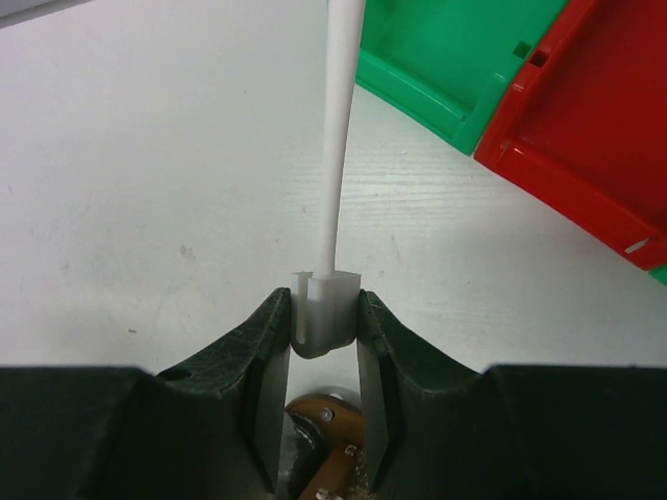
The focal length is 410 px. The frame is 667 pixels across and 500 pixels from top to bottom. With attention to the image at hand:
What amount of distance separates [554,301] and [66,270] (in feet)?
1.718

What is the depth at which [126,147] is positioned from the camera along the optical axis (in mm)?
428

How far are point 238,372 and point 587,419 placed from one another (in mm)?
58

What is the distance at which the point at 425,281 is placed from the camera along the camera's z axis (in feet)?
1.042

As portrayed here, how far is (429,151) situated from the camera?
0.994 ft

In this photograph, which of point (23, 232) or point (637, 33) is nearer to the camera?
point (637, 33)

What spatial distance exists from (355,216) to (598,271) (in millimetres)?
175

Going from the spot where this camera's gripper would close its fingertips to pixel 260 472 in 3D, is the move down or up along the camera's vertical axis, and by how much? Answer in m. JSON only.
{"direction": "down", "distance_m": 0.024}

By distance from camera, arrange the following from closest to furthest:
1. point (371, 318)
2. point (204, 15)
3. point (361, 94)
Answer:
point (371, 318), point (361, 94), point (204, 15)

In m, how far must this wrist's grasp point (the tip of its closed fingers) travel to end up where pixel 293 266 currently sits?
0.217

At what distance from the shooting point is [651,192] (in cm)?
24.7

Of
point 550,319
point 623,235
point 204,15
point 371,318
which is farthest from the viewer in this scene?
point 204,15

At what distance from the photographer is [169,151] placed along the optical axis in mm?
405

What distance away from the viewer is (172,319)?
433 millimetres

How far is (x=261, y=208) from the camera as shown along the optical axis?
0.370 metres

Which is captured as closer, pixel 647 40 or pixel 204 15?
pixel 647 40

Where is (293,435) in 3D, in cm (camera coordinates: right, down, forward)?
(-3.0, 14.8, 32.2)

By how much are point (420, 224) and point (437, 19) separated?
0.476 ft

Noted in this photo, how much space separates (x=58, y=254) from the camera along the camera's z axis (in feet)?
1.634

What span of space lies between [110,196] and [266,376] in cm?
43.8

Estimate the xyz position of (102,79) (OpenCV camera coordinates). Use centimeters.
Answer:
(-24.2, -17.9, 43.0)

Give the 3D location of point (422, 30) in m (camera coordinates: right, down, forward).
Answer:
(0.065, -0.154, 0.288)

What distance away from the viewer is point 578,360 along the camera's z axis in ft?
0.920

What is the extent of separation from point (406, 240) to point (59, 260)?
432mm

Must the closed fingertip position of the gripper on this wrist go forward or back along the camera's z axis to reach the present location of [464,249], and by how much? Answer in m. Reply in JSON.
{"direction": "forward", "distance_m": 0.153}

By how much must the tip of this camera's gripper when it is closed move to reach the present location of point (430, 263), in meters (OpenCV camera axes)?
(0.079, -0.008, 0.164)

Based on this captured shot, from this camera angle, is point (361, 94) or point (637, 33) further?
point (361, 94)
